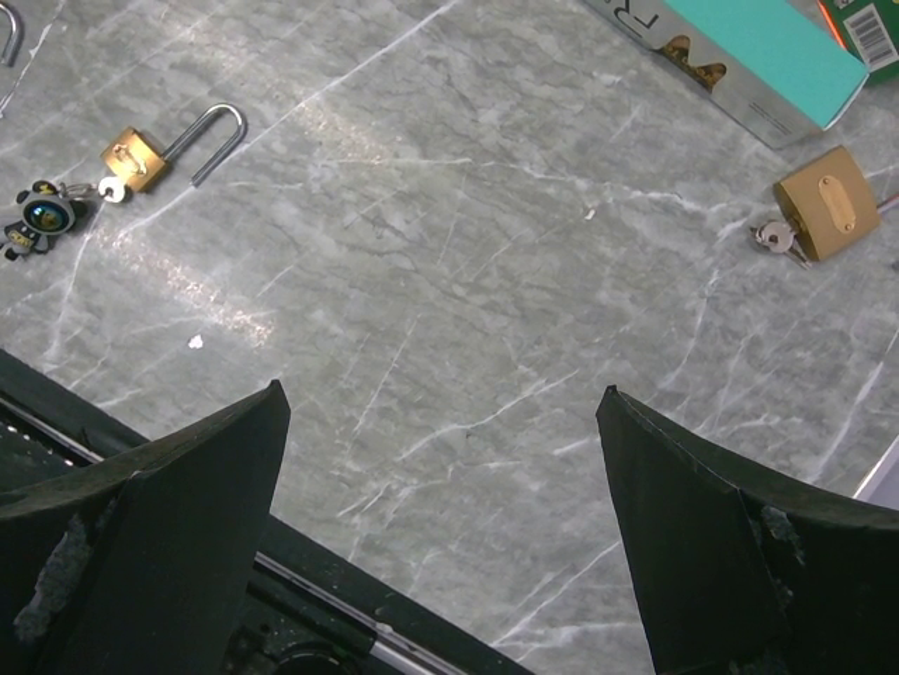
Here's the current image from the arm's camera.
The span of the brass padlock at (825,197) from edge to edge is 5.0 cm.
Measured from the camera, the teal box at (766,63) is 29.7 cm away.
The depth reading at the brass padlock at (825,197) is 33.7 cm.
